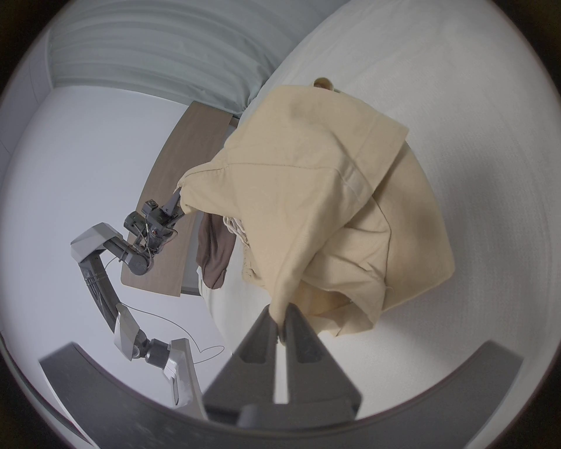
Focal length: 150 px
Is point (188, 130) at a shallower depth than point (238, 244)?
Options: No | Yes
No
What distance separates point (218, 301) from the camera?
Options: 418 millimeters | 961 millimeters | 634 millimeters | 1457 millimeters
418 millimeters
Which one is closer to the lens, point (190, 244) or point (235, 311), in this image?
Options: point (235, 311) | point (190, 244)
point (235, 311)
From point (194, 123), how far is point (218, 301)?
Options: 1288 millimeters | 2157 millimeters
1288 millimeters
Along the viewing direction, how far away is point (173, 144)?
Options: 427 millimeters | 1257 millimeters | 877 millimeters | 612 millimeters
877 millimeters
